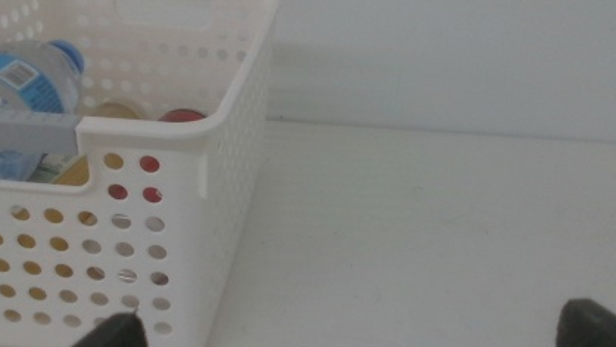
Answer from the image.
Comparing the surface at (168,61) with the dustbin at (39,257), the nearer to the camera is the dustbin at (39,257).
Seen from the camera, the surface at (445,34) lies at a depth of 614 mm.
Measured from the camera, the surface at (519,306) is 423 mm away.
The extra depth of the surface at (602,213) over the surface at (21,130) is 260 mm.
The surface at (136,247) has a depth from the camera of 312 mm.
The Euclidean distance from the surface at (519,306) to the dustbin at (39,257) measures 285 mm.
